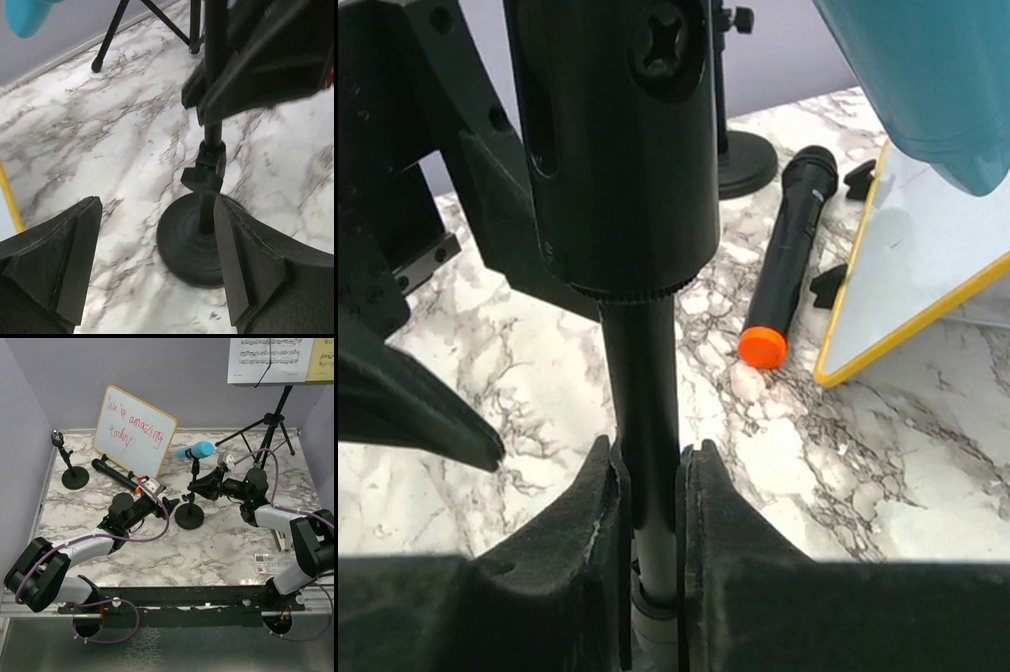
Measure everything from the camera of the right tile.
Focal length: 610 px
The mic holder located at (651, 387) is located 5 cm from the end effector's fingertips.
